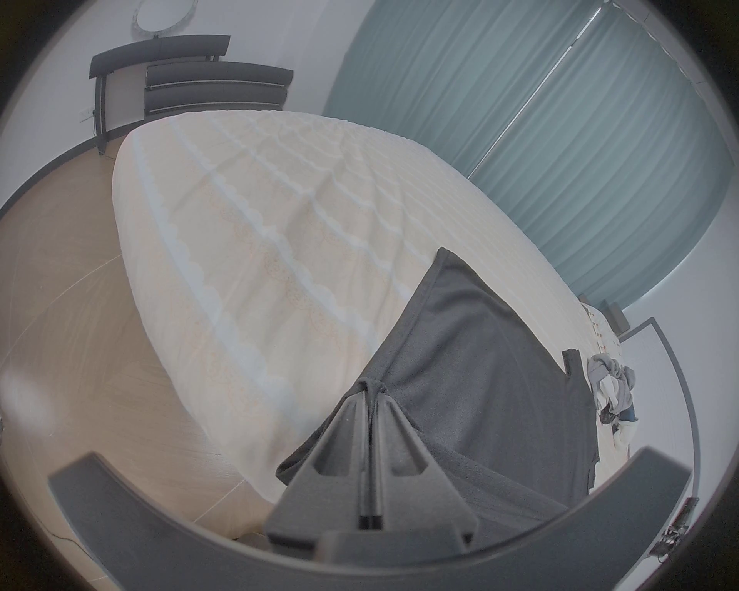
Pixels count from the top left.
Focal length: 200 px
How far back is point column 271, row 188 relative to point column 268, row 270, as seen by the camera? -> Just about 0.06 metres.
For this photo, is point column 488, row 297 or point column 545, row 273 closer to the camera? -> Point column 488, row 297 is nearer the lens.
Please tell me the depth of point column 549, row 279 as seen from the camera. -> Point column 549, row 279 sits about 0.69 metres away.
Quick sanity check: point column 485, row 383 more than 0.32 metres out from the camera? -> no
distance from camera to point column 395, row 119? -> Roughly 1.35 metres from the viewpoint.
What's the distance between point column 271, row 188 and point column 549, row 279? -> Close to 1.02 metres.
Give me the direct distance from point column 485, row 383 to point column 488, row 297. -> It's about 0.13 metres.
Estimate the true distance between point column 268, row 270 and point column 395, row 119. -> Best guess: 1.93 metres.
